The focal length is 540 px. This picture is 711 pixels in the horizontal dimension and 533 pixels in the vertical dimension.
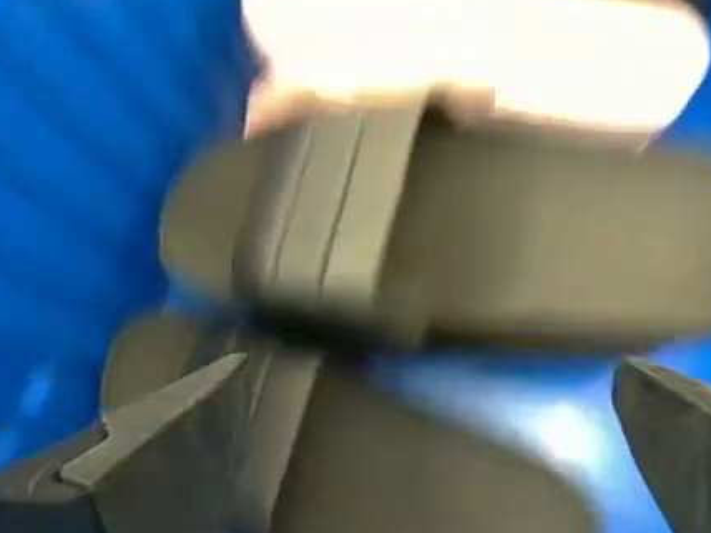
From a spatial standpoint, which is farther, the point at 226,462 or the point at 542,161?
the point at 542,161

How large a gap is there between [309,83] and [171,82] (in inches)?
2.55

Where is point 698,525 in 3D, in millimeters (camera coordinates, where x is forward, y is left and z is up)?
(78, -53, -40)

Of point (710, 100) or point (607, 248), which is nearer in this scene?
point (607, 248)

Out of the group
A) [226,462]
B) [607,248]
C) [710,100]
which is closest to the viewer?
[226,462]

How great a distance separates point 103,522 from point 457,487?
229 mm

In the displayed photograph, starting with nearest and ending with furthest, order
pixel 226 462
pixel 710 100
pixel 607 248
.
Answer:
pixel 226 462 < pixel 607 248 < pixel 710 100

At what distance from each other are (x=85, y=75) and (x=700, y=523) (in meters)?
0.240

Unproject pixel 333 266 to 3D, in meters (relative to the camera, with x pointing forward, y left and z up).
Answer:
(0.222, 0.009, 0.000)

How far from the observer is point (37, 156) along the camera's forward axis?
0.213 meters

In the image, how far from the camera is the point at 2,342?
0.744 ft

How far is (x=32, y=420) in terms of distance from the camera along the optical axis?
0.834 feet

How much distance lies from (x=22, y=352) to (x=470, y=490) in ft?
0.703

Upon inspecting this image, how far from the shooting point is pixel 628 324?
8.11 inches

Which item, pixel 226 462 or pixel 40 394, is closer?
pixel 226 462

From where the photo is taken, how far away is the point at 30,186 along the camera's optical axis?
0.704 ft

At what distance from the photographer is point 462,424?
0.274m

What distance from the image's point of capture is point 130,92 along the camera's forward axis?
0.787 feet

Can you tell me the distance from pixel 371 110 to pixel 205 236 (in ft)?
0.335

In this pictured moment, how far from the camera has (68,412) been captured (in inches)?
10.75

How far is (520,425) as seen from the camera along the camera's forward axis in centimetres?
27.4

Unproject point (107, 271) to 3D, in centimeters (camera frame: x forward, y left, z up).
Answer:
(26.6, 11.9, -0.3)

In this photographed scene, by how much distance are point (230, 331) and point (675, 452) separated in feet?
0.753
